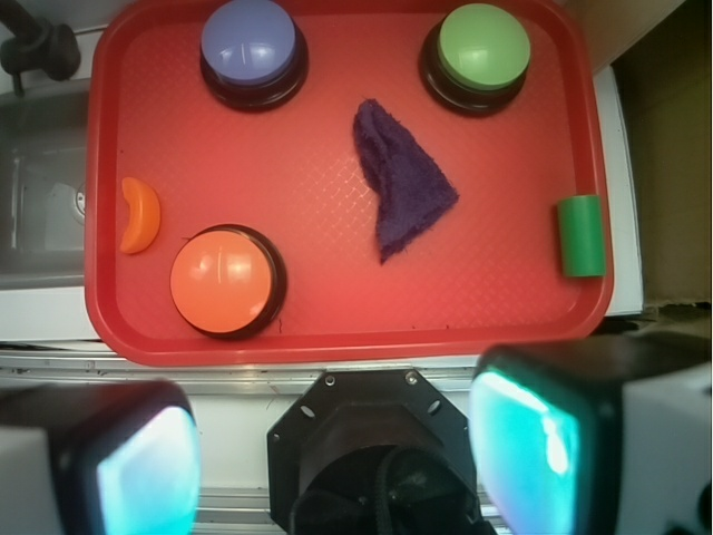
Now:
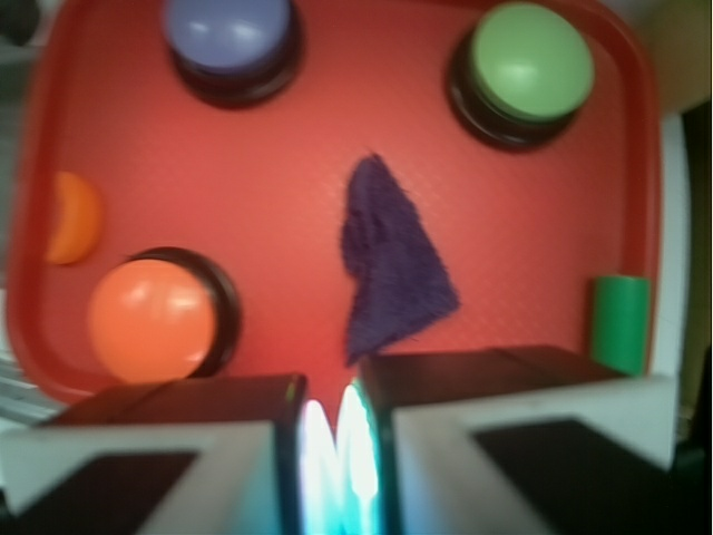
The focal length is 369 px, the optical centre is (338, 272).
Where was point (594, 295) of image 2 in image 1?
[559, 218]
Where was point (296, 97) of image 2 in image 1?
[306, 96]
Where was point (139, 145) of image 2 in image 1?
[185, 149]
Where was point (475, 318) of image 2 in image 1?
[469, 248]
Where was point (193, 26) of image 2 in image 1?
[222, 50]
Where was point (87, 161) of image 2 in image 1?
[143, 167]
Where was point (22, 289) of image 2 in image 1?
[100, 278]
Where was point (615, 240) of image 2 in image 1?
[570, 174]
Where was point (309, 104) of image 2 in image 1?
[316, 100]
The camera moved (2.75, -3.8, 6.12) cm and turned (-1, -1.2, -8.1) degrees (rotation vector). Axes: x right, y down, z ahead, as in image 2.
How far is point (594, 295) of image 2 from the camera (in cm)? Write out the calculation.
In image 1: (559, 218)
Lens distortion: too large to triangulate
Estimated depth ≈ 22.9 cm
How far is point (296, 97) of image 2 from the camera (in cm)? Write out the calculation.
In image 1: (306, 96)
Lens distortion: small
Corrected for the turn = (306, 96) rotated by (1, 1.2, 8.1) degrees = (339, 86)
Shift in x = 339 - 296 = 43 px
Pixels from centre = 339 - 338 = 1 px
Depth = (focal length * move right - pixels from centre * move ahead) / shift = (369 * 2.75 - 1 * 6.12) / 43 = (1014.75 - 6.12) / 43 = 1008.63 / 43 = 23.5 cm
